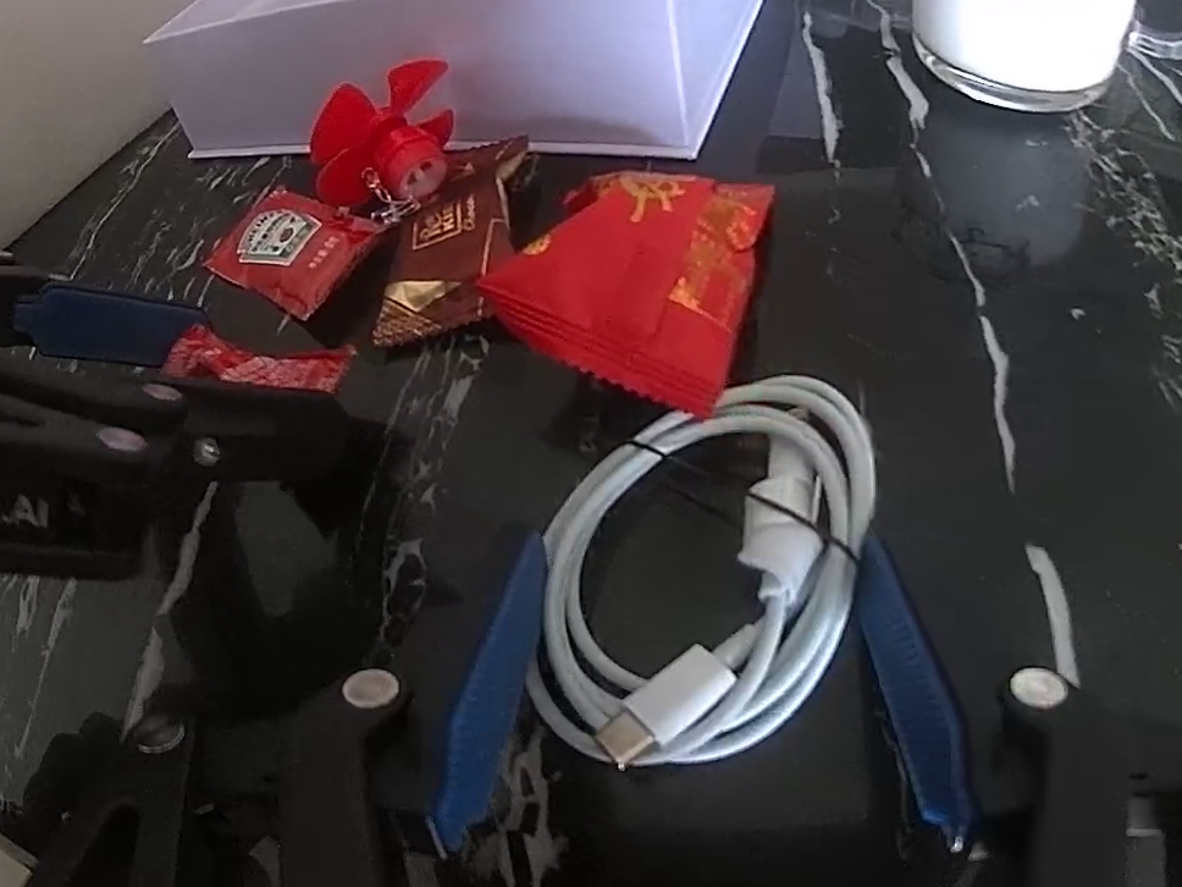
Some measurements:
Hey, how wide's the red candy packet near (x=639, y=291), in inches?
1.8 in
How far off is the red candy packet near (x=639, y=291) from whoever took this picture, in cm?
14.4 cm
